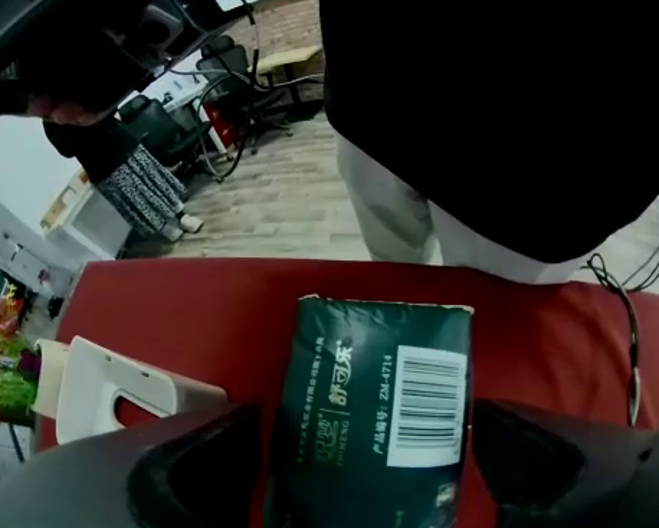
1. What's the depth of the dark green packet at (367, 479) in this frame? No need to be exact. Reply in plain English.
The depth is 6 cm.
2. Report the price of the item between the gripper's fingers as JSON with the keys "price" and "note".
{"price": null, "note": "The price can't be told from the photo."}
3. How far off is the point at (340, 200) from whoever took this picture? No need to be exact. Reply in plain English.
It's 136 cm away.
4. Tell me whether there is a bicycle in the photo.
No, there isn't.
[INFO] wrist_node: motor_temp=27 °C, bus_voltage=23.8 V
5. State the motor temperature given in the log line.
The motor temperature is 27 °C.
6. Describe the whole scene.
A packet with a barcode label is between the dark fingers of a gripper, over a red surface with a white plastic object to the left. Behind it, someone in a black top and light trousers stands close by, and another person in a patterned skirt is further back. The room has a pale wood-look floor, office chairs, desks and loose cables.
7. The point at (393, 315) closer than the point at (223, 158)?
yes
